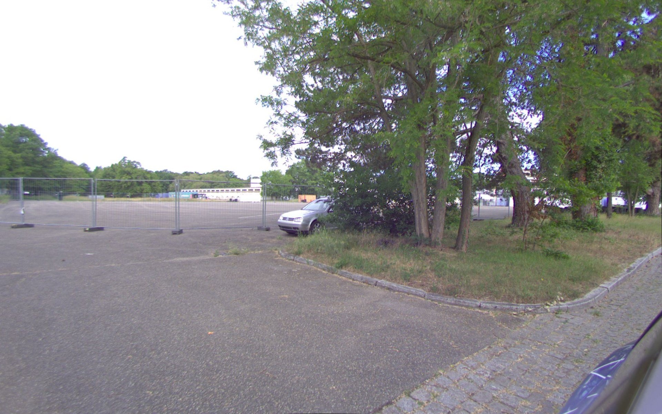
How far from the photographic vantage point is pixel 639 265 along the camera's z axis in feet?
27.0

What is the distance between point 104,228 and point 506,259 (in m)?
14.9

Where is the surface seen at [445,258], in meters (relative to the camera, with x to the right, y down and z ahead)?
(2.61, 1.18, 7.50)

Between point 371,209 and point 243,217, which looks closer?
point 371,209

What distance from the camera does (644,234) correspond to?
13764mm

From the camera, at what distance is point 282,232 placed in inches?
543

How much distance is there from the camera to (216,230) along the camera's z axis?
14.1 meters

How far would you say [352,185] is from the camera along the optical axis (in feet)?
29.1

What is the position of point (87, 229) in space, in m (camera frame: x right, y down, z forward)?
(-9.14, 0.99, 13.10)

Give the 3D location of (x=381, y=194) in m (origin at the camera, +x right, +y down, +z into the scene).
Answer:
(1.54, -0.23, 9.55)

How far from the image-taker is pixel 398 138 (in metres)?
4.68

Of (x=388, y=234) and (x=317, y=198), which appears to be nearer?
(x=388, y=234)

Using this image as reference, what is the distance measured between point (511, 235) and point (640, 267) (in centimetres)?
363

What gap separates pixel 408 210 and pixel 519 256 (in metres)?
3.36

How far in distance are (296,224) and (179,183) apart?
476cm

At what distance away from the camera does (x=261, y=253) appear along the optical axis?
9.19 m

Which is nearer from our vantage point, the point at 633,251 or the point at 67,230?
the point at 633,251

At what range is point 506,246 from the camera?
32.6 ft

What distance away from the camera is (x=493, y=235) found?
470 inches

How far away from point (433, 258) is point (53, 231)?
13.8 metres

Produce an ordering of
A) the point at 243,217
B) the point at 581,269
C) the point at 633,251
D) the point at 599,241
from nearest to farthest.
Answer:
the point at 581,269 → the point at 633,251 → the point at 599,241 → the point at 243,217

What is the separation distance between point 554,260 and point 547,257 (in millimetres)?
235

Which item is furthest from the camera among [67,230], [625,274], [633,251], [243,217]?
[243,217]
